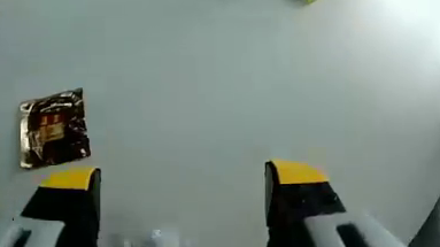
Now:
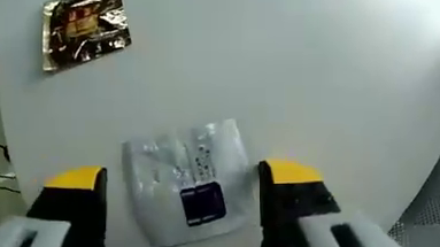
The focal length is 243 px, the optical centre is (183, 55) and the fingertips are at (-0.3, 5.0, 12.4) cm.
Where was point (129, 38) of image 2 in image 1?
[88, 150]
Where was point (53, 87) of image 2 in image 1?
[29, 182]
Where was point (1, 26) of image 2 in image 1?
out of view
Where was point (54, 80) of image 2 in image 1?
[30, 175]
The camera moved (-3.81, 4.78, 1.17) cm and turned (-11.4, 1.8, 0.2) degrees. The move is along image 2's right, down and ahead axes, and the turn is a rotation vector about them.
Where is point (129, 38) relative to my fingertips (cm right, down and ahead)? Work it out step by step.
Same point in image 1: (88, 150)
Lens distortion: too large to triangulate
Depth ≈ 15.4 cm
Right of the camera = (x - centre x) · depth / focal length = (129 - 183) · 15.4 / 243 = -3.4 cm
Down from the camera = (y - centre y) · depth / focal length = (38 - 55) · 15.4 / 243 = -1.1 cm
From the fingertips = (right, down, depth) - fingertips = (-3.4, -1.1, 15.4) - (-0.3, 5.0, 12.4) = (-3.1, -6.1, 3.0) cm
Is that point where the fingertips would close? no
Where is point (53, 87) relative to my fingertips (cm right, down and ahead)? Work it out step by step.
Same point in image 1: (29, 182)
Lens distortion: too large to triangulate
Depth ≈ 14.0 cm
Right of the camera ≈ -8.4 cm
Down from the camera ≈ 2.1 cm
From the fingertips = (right, down, depth) - fingertips = (-8.4, 2.1, 14.0) - (-0.3, 5.0, 12.4) = (-8.1, -2.9, 1.6) cm
Is that point where the fingertips would close? no
